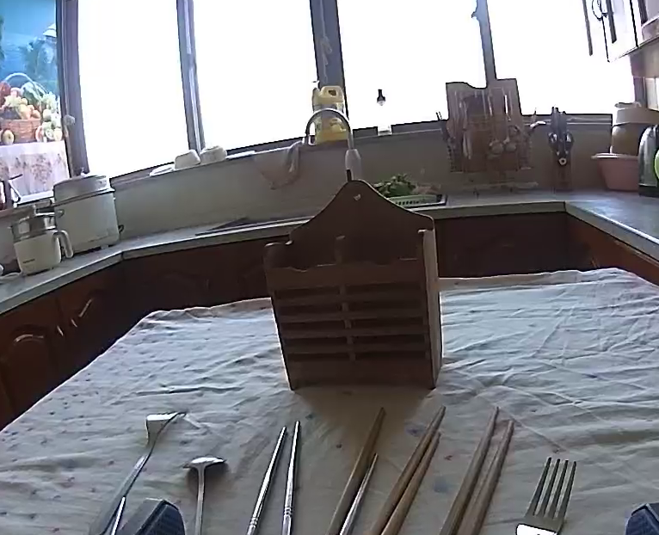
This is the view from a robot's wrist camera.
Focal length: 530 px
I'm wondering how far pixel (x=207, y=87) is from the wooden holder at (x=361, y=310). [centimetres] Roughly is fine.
About 215 cm apart.
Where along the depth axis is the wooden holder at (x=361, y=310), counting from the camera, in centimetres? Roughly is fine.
About 46 cm.
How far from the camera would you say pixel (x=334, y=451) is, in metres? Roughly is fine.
About 0.37 m.
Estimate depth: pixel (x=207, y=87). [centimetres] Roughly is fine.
233 cm.
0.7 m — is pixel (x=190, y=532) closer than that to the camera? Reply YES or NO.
YES
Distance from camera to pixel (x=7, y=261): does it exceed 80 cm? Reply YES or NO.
YES
